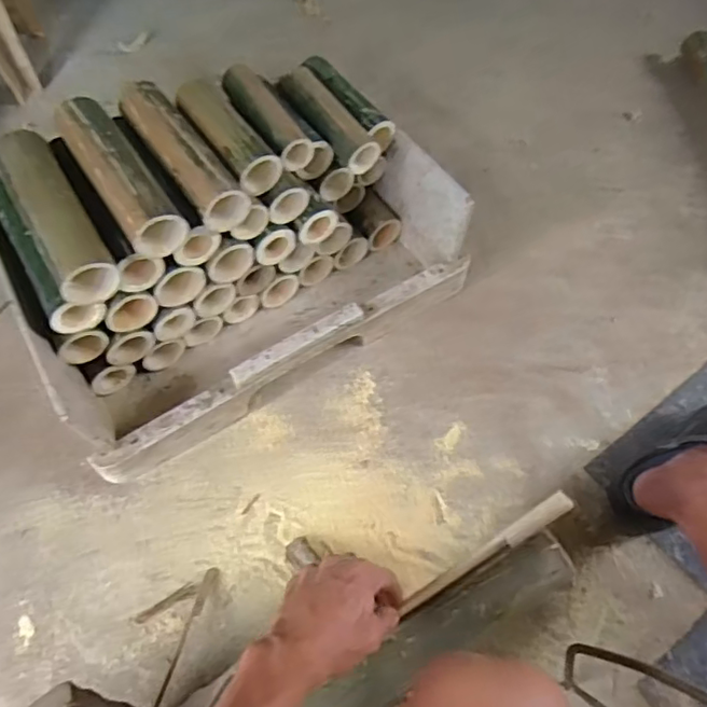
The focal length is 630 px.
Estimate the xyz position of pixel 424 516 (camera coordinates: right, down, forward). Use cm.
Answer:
(9.3, 21.5, 83.4)

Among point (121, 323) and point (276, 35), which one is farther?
point (276, 35)

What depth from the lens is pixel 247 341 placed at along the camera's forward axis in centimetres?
97.7

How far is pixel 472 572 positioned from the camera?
578 millimetres

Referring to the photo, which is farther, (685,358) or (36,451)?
(685,358)

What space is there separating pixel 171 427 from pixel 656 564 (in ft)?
2.130

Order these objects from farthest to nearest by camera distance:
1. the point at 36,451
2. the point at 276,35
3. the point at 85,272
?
the point at 276,35 → the point at 36,451 → the point at 85,272

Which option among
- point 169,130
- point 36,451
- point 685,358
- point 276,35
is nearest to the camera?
point 169,130

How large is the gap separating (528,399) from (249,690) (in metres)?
0.644

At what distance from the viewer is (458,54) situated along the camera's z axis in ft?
4.525

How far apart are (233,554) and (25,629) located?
10.21 inches

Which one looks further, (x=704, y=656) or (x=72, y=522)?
(x=72, y=522)

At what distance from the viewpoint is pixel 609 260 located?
3.494 ft

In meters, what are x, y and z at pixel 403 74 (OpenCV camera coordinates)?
(0.104, -0.580, 1.320)

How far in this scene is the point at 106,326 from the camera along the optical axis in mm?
805

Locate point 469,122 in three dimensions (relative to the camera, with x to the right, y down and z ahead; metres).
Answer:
(0.224, -0.447, 1.227)

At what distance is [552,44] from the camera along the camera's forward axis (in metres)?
1.387

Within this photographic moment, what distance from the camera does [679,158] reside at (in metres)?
1.214

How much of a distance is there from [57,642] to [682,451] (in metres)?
0.799

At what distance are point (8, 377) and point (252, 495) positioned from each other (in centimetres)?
41.2

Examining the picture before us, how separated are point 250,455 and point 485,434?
332 mm

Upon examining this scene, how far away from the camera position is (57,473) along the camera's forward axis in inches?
33.67

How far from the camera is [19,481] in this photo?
2.778ft
